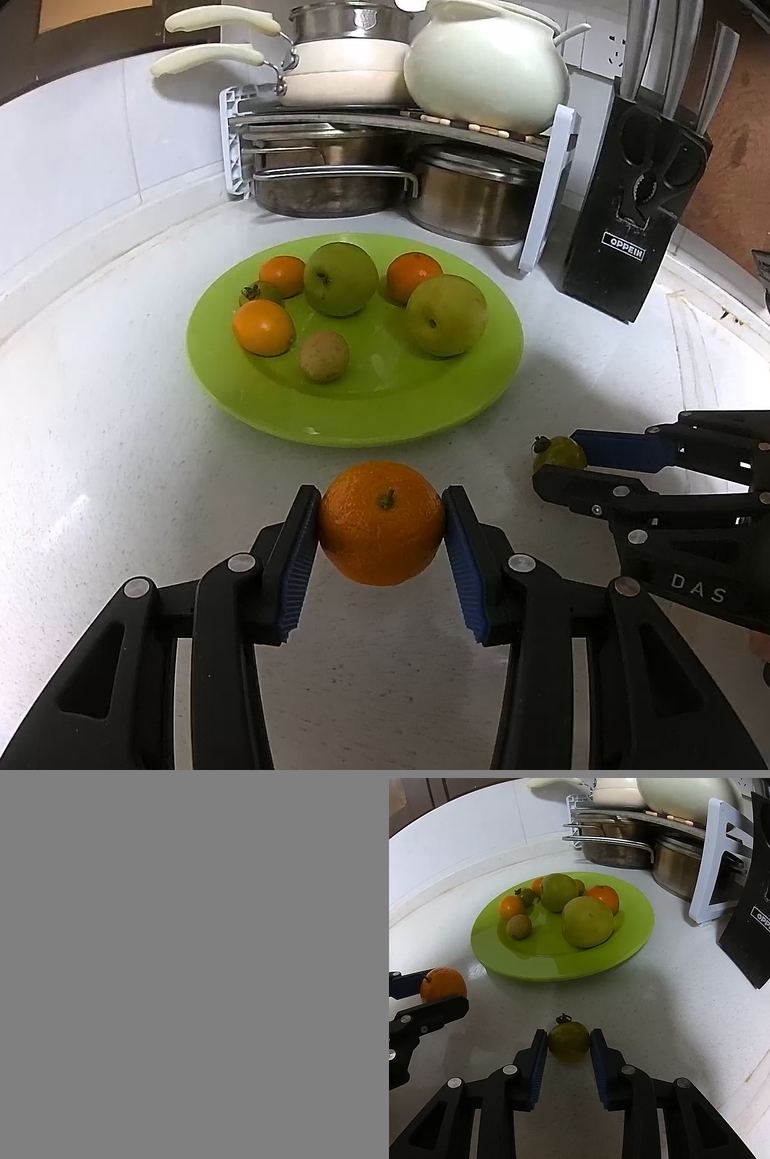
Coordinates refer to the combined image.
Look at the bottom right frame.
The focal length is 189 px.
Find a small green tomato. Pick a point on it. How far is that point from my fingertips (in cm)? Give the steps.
Where the fingertips would meet: pixel (569, 1035), depth ≈ 12.9 cm
Small green tomato: pixel (568, 1041), depth ≈ 11.3 cm
Ahead = object depth − fingertip depth = 11.3 − 12.9 = -1.6 cm
Right of the fingertips ≈ -0.1 cm
Down from the fingertips ≈ 0.0 cm
Straight-line distance = √(ahead² + right² + down²) = √((-1.6)² + (-0.1)² + 0.0²) = 1.6 cm
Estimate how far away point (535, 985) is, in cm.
17.1
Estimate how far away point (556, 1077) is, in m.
0.122
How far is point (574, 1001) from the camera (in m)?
0.157
